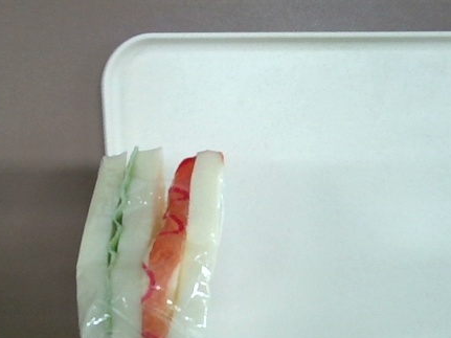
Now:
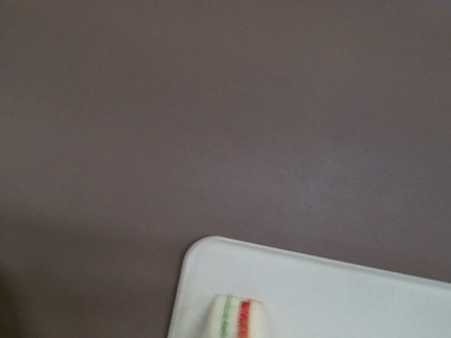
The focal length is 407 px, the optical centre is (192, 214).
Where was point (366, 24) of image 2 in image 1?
out of view
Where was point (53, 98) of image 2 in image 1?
out of view
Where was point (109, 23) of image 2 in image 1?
out of view
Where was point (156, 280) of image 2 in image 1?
[72, 130]
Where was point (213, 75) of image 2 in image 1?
out of view
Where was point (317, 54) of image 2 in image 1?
out of view
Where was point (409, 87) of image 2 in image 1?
out of view
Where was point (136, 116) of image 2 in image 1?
out of view
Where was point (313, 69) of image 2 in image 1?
out of view
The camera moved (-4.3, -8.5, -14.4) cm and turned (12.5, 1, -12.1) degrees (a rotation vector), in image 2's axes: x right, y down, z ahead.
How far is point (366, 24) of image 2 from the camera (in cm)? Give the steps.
Same point in image 1: out of view, so can't triangulate
Depth by eye ~ 42.5 cm
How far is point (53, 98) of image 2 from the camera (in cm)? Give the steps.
Same point in image 1: out of view, so can't triangulate
Depth by eye ~ 43.0 cm
